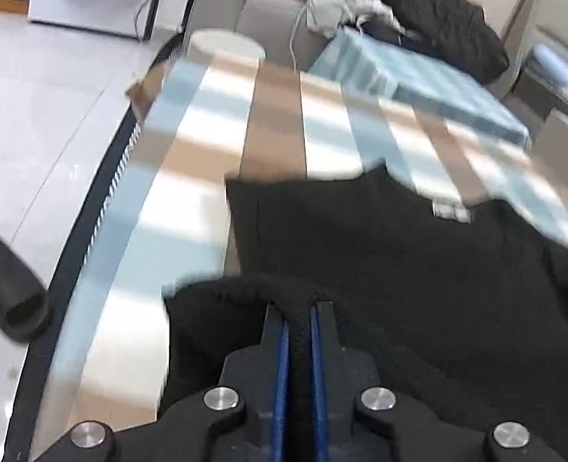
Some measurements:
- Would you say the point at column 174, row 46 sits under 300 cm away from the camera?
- yes
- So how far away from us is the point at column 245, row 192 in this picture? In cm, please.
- 38.2 cm
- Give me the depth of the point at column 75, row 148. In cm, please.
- 126.8 cm
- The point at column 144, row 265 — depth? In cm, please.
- 29.1 cm
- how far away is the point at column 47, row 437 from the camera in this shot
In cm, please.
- 18.0 cm
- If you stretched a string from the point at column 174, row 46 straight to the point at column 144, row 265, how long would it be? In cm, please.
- 202.3 cm
